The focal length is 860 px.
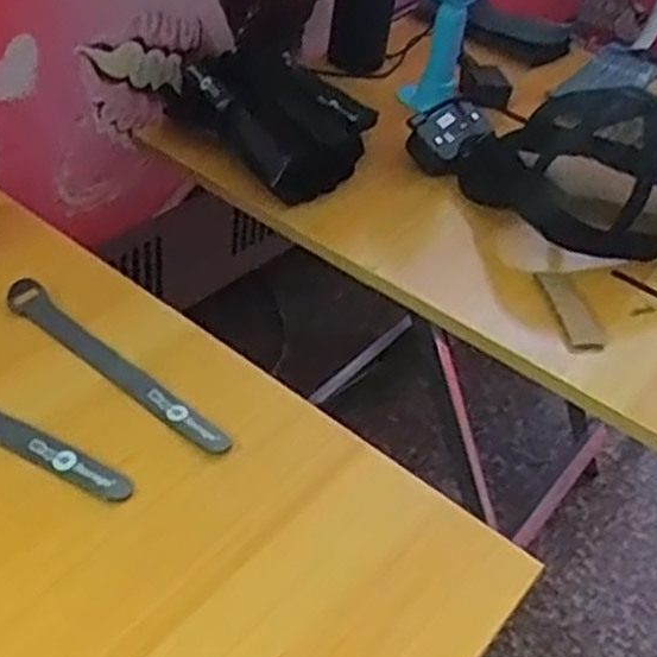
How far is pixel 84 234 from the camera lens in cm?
91.1

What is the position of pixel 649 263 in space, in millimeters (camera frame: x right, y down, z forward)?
(282, -58, 761)

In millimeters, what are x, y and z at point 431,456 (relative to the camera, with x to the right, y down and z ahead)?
(148, 183, 1248)

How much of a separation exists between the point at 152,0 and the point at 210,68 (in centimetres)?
9.1

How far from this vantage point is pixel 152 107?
89.3cm

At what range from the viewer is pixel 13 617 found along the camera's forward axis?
16.91 inches

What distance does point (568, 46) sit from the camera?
1014 millimetres

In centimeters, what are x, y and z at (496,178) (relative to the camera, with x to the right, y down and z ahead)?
(16.8, -15.0, 85.7)

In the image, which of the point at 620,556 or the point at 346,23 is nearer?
the point at 346,23

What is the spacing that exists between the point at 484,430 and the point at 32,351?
0.93 metres

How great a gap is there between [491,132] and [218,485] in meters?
0.49

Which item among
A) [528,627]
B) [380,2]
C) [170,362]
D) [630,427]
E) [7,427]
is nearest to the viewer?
[7,427]

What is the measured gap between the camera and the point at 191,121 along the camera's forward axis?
81.7 centimetres

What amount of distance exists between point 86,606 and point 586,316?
43.6 centimetres

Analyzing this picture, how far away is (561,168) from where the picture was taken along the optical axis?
0.91m

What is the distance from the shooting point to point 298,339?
1433mm

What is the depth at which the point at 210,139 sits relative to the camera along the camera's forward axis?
0.80 metres

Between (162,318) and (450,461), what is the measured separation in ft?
2.41

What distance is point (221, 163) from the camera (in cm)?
78.2

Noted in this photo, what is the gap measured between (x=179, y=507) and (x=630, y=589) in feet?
2.86

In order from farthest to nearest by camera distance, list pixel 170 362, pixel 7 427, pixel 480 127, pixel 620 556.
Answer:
pixel 620 556 > pixel 480 127 > pixel 170 362 > pixel 7 427

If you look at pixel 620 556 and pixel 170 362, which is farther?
pixel 620 556

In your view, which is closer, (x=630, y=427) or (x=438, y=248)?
(x=630, y=427)
